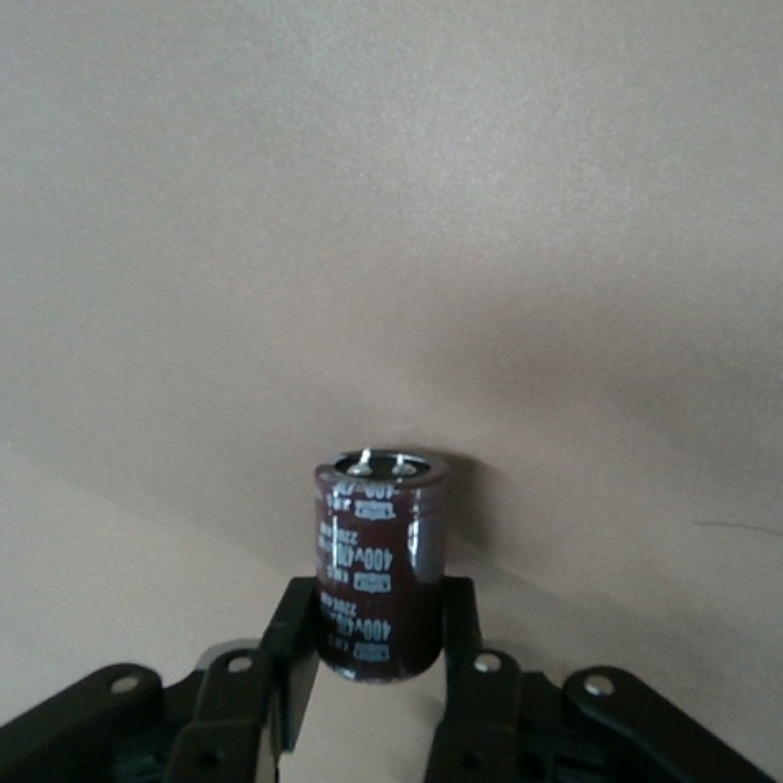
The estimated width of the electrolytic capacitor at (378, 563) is 0.03m.
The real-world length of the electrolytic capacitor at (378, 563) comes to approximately 0.05m.
